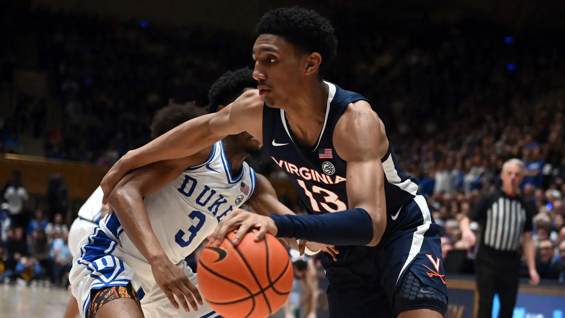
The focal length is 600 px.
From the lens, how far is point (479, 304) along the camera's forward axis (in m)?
6.55

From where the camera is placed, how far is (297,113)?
267 cm

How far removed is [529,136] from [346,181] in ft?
37.0

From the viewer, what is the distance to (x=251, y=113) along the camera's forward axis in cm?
290

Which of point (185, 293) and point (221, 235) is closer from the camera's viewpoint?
point (221, 235)

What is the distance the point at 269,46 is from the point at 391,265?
108 cm

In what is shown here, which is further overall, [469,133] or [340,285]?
[469,133]

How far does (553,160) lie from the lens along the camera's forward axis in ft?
35.9

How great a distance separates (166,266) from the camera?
2758 mm

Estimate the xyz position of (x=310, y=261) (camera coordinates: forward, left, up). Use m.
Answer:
(8.60, -0.41, -1.47)

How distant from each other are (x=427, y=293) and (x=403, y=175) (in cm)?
56

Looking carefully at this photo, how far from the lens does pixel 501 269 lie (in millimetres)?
6457

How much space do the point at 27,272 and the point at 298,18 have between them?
42.6 feet

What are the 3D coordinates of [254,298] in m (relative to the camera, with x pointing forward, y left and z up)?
(2.25, 0.11, -0.52)

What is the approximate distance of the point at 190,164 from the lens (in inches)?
129

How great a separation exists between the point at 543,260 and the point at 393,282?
5.95 meters

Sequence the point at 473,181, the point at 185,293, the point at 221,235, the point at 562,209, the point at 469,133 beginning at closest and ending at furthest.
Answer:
the point at 221,235 → the point at 185,293 → the point at 562,209 → the point at 473,181 → the point at 469,133

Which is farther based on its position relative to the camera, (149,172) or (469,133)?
(469,133)

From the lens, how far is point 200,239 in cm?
345

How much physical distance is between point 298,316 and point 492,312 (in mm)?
2790

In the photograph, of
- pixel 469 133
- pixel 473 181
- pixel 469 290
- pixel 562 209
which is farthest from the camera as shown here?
pixel 469 133

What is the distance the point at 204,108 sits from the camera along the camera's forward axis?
3963 mm

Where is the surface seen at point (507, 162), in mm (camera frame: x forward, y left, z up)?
(6730, -2525, -43)
